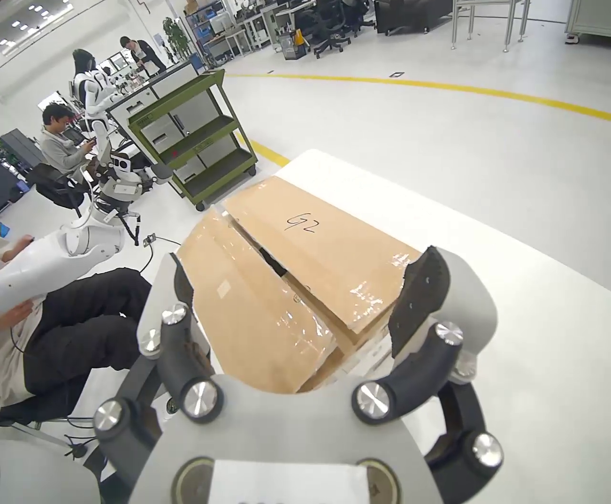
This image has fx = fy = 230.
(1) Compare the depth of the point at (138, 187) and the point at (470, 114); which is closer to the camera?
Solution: The point at (138, 187)
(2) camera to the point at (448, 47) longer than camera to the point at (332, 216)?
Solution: Yes
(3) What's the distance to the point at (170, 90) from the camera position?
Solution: 1.65 m
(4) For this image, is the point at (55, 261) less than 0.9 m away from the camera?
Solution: Yes
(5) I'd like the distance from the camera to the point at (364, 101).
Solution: 2.17 m
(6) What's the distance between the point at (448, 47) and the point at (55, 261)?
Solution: 3.67 m
